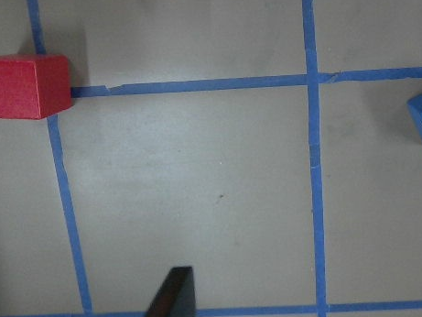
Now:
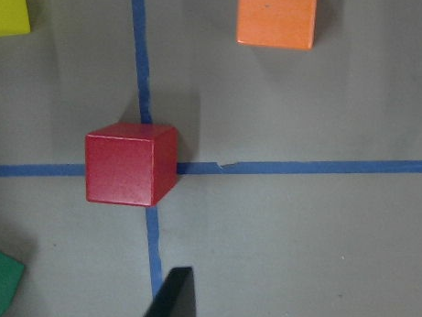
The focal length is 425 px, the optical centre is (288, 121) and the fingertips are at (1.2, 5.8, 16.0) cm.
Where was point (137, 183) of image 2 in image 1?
[26, 99]
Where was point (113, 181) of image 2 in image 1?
[5, 99]
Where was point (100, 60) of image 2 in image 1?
out of view
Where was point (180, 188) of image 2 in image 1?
[77, 110]
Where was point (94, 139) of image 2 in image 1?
out of view
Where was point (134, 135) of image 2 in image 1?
[21, 58]
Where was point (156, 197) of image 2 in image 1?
[47, 112]
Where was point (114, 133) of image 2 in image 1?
[3, 57]
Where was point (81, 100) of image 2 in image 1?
out of view
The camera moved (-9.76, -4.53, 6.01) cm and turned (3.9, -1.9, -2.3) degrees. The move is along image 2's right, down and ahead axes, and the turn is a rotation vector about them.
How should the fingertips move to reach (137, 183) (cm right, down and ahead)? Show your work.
Match in image 1: (26, 99)
Lens distortion: small
With the camera's turn undone = (26, 99) rotated by (-3.9, 1.9, 2.3) degrees = (46, 118)
Disparity in x = 46 - 137 = -91 px
Pixels from centre = 46 - 288 = -242 px
Depth = (focal length * move right - pixels from centre * move ahead) / disparity = (425 * (-9.76) - (-242) * 6.01) / (-91) = (-4148 - (-1454.42)) / (-91) = -2693.58 / (-91) = 29.6 cm
Right of the camera = (x - centre x) * depth / focal length = (137 - 288) * 29.6 / 425 = -10.5 cm
Down from the camera = (y - centre y) * depth / focal length = (183 - 121) * 29.6 / 425 = 4.3 cm
From the fingertips = (right, down, depth) - fingertips = (-10.5, 4.3, 29.6) - (1.2, 5.8, 16.0) = (-11.7, -1.5, 13.6) cm
Between the fingers? no
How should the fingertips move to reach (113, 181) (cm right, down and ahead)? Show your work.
Match in image 1: (5, 99)
Lens distortion: small
With the camera's turn undone = (5, 99) rotated by (-3.9, 1.9, 2.3) degrees = (26, 117)
Disparity in x = 26 - 113 = -87 px
Pixels from centre = 26 - 288 = -262 px
Depth = (focal length * move right - pixels from centre * move ahead) / disparity = (425 * (-9.76) - (-262) * 6.01) / (-87) = (-4148 - (-1574.62)) / (-87) = -2573.38 / (-87) = 29.6 cm
Right of the camera = (x - centre x) * depth / focal length = (113 - 288) * 29.6 / 425 = -12.2 cm
Down from the camera = (y - centre y) * depth / focal length = (181 - 121) * 29.6 / 425 = 4.2 cm
From the fingertips = (right, down, depth) - fingertips = (-12.2, 4.2, 29.6) - (1.2, 5.8, 16.0) = (-13.4, -1.6, 13.6) cm
Between the fingers? no
